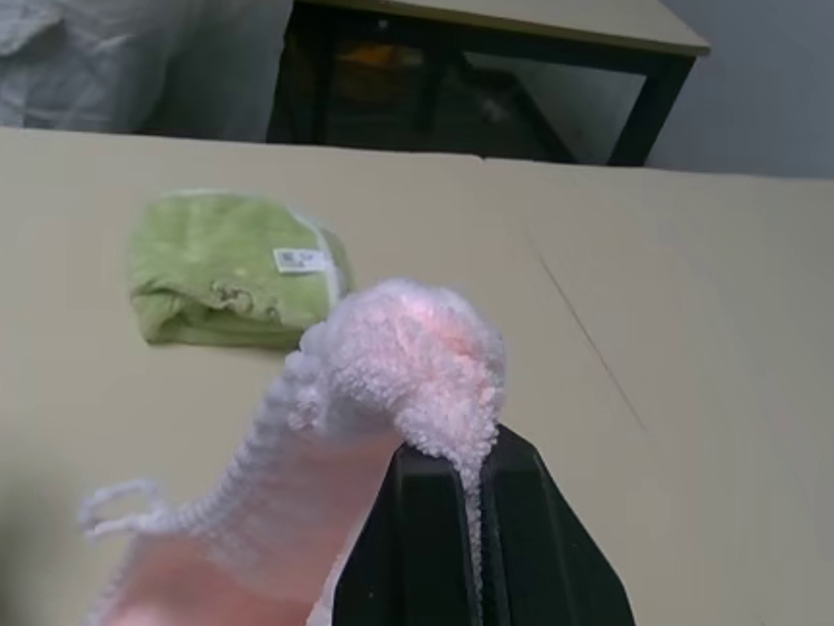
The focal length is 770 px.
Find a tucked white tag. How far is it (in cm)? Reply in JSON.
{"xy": [289, 262], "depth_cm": 53.2}
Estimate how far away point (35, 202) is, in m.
0.570
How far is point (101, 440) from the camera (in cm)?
44.3
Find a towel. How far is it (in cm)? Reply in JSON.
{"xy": [229, 268], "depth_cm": 51.0}
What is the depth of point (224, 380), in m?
0.494
